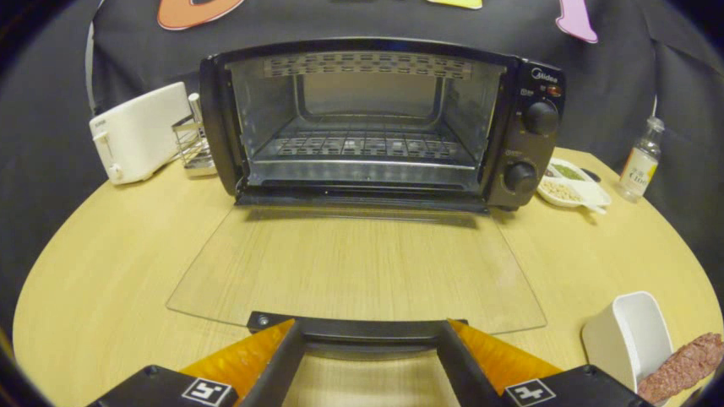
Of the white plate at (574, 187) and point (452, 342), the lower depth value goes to point (452, 342).
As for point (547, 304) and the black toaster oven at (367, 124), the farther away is the black toaster oven at (367, 124).
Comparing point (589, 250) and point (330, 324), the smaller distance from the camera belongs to point (330, 324).
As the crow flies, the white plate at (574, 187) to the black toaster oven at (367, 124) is 36.4 cm.
